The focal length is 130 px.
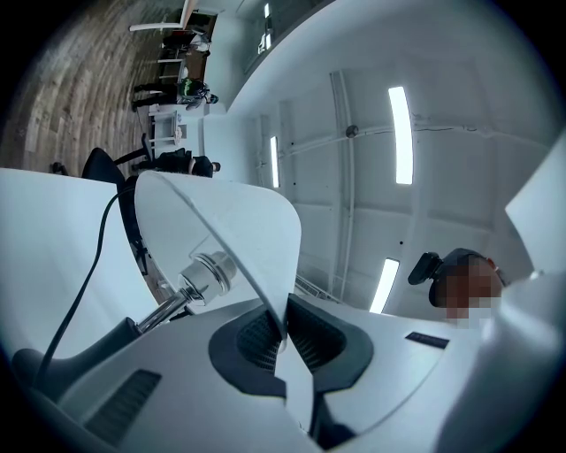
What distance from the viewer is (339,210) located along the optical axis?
2.513 metres

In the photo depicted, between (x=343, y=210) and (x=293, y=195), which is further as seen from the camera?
(x=293, y=195)

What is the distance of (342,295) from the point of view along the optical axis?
2955 millimetres

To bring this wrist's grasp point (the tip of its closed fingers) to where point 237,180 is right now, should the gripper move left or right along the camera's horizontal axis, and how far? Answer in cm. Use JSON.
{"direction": "left", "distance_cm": 141.3}

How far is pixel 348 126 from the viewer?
1.936 meters

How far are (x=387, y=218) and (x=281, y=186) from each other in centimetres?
248.4

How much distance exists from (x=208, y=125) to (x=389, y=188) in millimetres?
4452

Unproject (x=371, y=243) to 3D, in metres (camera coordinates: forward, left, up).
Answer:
(2.295, -1.654, -0.308)

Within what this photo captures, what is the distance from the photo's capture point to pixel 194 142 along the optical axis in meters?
2.743

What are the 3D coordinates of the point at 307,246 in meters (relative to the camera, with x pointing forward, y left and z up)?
(3.508, -0.582, -0.499)

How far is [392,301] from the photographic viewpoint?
2.076 metres

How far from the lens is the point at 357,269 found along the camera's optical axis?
259.9 cm

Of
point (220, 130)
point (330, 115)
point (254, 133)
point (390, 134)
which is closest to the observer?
point (390, 134)

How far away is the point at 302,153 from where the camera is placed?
289.5 centimetres

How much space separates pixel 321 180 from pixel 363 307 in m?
3.051

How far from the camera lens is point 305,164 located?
292.4 centimetres

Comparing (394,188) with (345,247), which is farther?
(345,247)

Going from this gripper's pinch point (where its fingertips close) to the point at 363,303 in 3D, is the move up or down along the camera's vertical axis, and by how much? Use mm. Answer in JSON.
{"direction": "down", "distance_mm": 1669}

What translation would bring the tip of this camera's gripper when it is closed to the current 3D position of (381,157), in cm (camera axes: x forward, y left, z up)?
(169.6, -160.0, 122.4)

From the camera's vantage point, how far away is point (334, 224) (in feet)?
8.717

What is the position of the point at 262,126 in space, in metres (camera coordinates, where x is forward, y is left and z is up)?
(3.270, 0.665, 2.889)

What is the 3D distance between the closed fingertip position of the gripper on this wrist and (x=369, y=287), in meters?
3.184

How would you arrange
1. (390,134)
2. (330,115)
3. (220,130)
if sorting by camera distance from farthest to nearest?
(220,130), (330,115), (390,134)

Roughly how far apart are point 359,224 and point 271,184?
2.465 metres

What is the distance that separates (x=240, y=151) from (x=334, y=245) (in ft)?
11.762

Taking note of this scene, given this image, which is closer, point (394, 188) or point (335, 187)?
point (394, 188)

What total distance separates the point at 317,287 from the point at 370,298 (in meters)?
1.276
